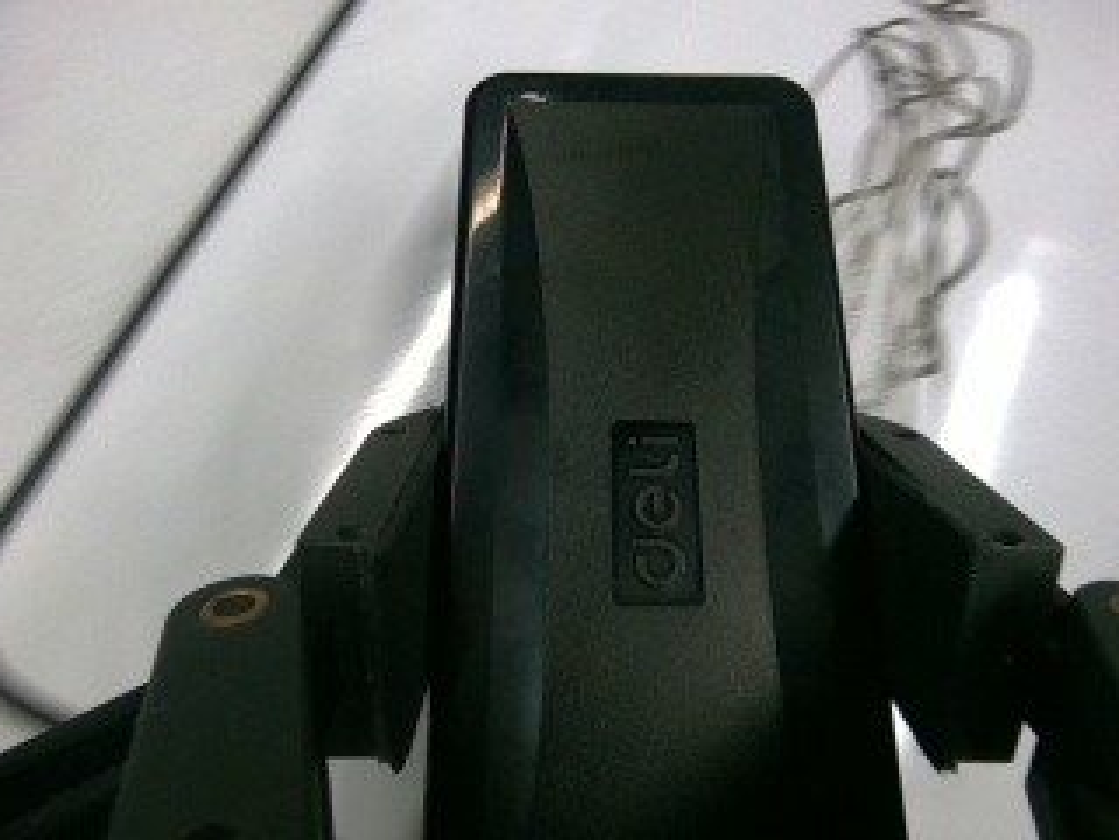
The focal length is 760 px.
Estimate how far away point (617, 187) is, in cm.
9.0
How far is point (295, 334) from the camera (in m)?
0.128
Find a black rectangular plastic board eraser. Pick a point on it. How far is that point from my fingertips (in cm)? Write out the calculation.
Where the fingertips would meet: at (638, 470), depth ~ 11.4 cm
Black rectangular plastic board eraser: at (659, 691), depth ~ 7.2 cm
Ahead = object depth - fingertip depth = 7.2 - 11.4 = -4.2 cm
Right of the fingertips ~ -0.1 cm
Down from the fingertips ~ 1.8 cm
Straight-line distance = sqrt(ahead**2 + right**2 + down**2) = sqrt((-4.2)**2 + (-0.1)**2 + 1.8**2) = 4.6 cm
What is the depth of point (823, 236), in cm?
8.8
